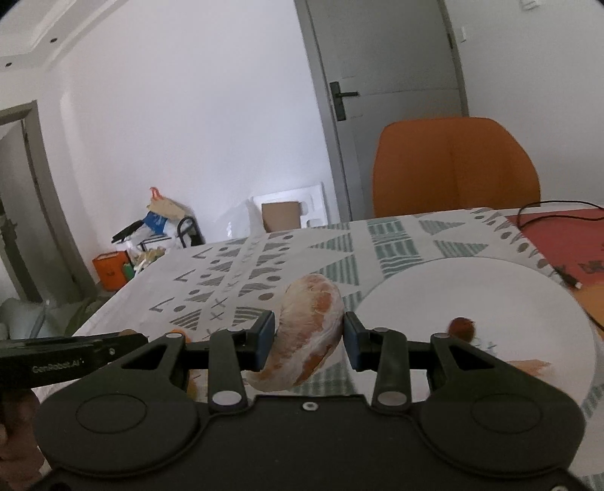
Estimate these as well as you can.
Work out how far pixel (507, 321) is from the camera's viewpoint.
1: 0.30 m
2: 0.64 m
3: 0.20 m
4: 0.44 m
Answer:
3: 0.20 m
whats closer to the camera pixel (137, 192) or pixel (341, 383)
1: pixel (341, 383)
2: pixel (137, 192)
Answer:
1: pixel (341, 383)
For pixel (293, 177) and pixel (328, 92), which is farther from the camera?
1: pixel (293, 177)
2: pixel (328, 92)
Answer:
1: pixel (293, 177)
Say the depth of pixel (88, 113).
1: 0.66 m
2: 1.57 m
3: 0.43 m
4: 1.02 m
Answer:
2: 1.57 m
